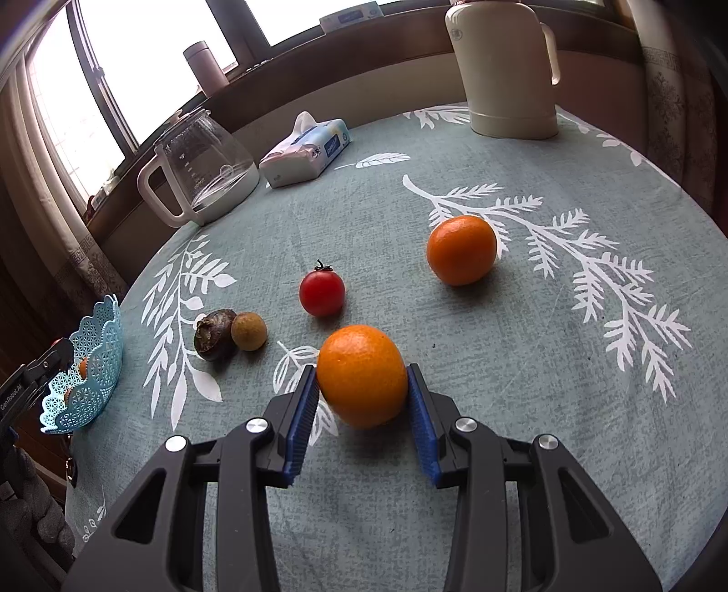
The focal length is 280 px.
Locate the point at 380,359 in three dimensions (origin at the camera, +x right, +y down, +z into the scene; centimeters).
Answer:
(0.7, 2.2, 10.5)

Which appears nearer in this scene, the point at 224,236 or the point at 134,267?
the point at 224,236

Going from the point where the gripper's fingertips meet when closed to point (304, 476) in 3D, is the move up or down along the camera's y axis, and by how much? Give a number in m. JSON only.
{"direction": "down", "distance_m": 0.048}

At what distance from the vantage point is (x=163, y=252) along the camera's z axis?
41.0cm

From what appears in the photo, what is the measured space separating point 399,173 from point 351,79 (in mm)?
377

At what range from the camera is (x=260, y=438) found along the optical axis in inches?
2.82

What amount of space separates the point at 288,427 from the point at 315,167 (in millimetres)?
340

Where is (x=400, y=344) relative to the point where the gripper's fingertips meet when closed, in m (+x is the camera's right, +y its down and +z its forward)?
(0.019, -0.013, 0.016)

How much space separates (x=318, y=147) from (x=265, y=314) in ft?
0.84

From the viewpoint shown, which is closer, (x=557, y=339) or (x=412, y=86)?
(x=557, y=339)

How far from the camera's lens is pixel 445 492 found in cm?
9.0

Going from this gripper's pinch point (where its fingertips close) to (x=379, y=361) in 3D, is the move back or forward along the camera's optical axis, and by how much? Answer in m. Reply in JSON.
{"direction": "back", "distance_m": 0.024}

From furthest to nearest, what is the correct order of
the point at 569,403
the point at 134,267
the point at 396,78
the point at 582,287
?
the point at 134,267
the point at 396,78
the point at 582,287
the point at 569,403

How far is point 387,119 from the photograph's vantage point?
42.2 centimetres

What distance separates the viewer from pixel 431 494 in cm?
9.2

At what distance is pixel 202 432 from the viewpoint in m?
0.15

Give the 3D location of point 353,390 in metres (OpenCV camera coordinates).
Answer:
(-0.003, 0.033, 0.101)

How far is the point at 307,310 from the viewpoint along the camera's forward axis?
0.17 metres

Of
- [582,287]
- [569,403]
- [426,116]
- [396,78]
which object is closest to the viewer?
[569,403]

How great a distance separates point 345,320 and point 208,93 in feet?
2.22

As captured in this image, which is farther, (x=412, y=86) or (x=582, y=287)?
(x=412, y=86)

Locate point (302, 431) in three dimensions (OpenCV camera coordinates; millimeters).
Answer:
(-20, 44, 87)

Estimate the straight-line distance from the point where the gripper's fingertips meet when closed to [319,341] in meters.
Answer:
0.05

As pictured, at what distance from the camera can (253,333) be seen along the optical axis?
0.17m

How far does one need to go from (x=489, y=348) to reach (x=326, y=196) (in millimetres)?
229

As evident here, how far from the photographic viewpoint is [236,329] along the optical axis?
170 mm

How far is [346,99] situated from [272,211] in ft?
1.19
